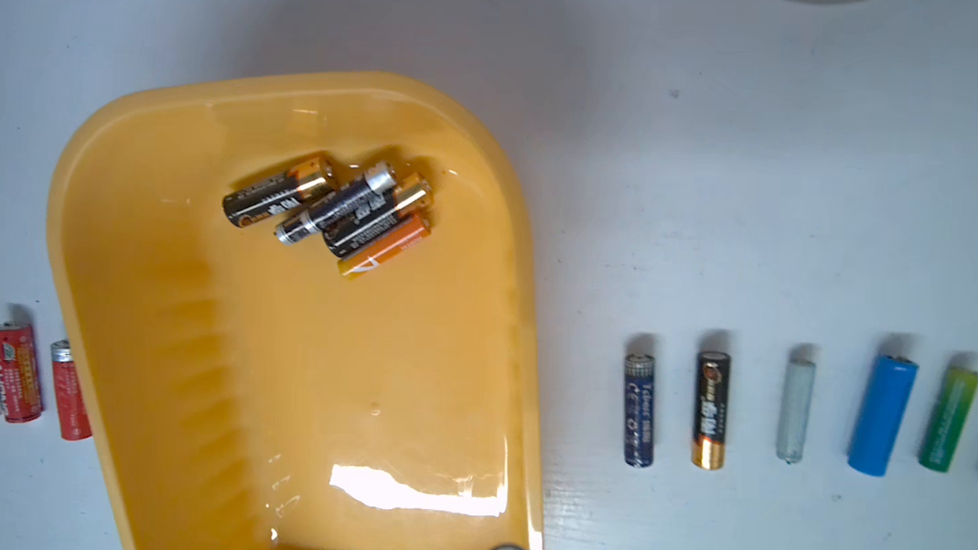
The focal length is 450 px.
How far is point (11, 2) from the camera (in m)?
0.20
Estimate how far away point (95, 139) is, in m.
0.14
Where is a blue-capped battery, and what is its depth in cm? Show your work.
Position in the image: (892, 377)
Edge pixels: (862, 472), (899, 357)
Apparent size = √((899 - 862)² + (472 - 357)²) = 121 px
True size ≈ 4.9 cm
Distance from the camera = focal length · true size / apparent size = 450 · 4.9 / 121 = 18.2 cm
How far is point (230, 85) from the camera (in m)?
0.14
